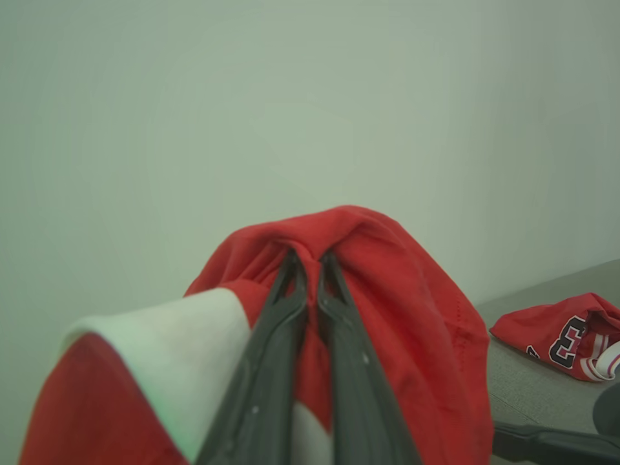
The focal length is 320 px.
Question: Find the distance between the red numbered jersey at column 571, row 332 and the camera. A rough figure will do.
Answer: 46cm

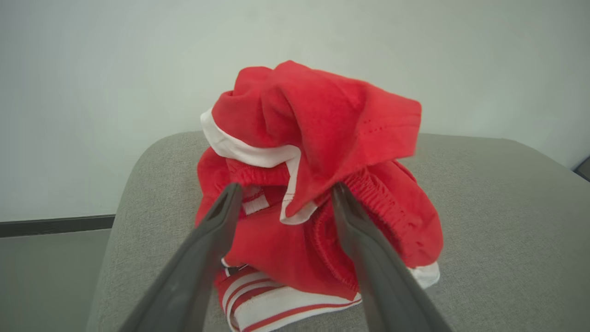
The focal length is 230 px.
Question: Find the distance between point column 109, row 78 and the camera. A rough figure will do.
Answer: 35cm

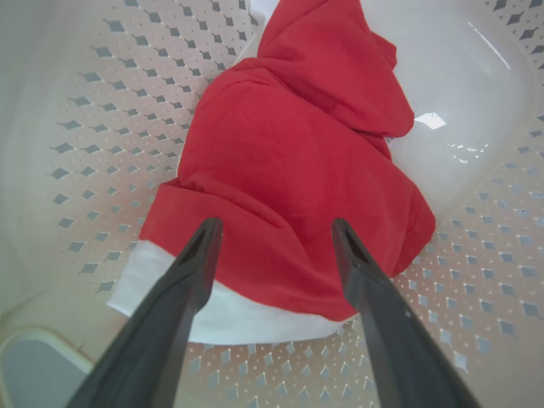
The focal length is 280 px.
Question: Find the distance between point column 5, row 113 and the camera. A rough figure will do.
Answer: 12cm

